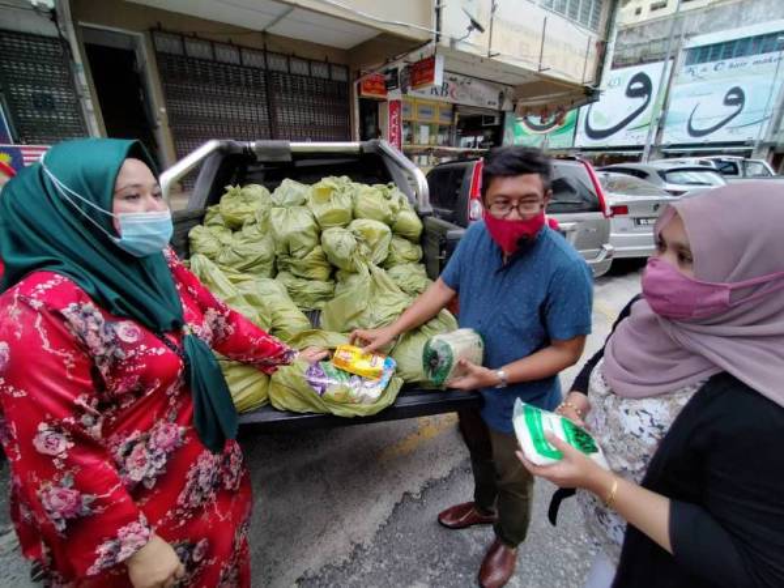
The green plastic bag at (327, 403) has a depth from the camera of 1.260 m.
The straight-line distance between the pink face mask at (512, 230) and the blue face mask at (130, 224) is 0.879 m.
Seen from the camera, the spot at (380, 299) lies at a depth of 1.673 m.
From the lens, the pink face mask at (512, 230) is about 1.115 m away.
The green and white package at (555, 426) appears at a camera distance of 0.898 m.
